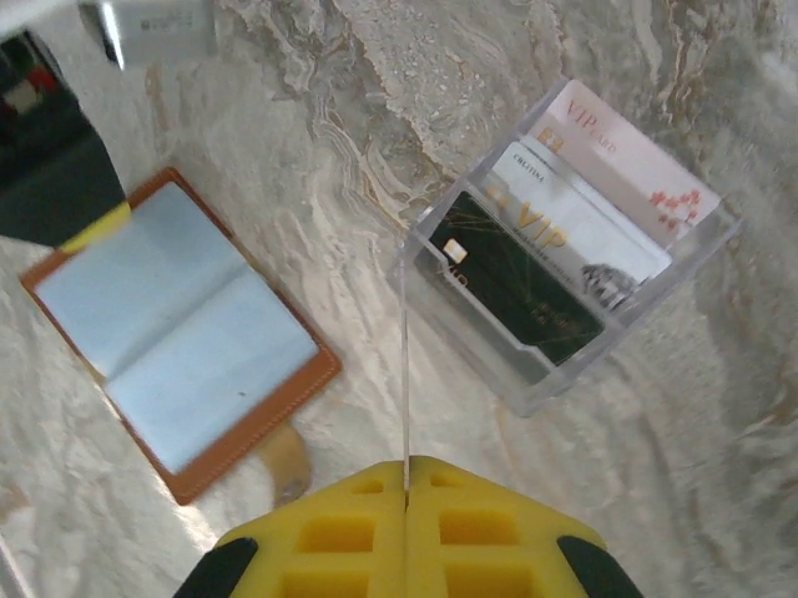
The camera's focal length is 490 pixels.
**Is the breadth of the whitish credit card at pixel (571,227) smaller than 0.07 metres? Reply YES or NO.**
YES

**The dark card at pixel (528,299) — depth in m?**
Somewhere near 0.229 metres.

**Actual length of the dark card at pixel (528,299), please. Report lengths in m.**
0.088 metres end to end.

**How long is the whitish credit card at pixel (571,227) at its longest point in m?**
Around 0.086 metres long.

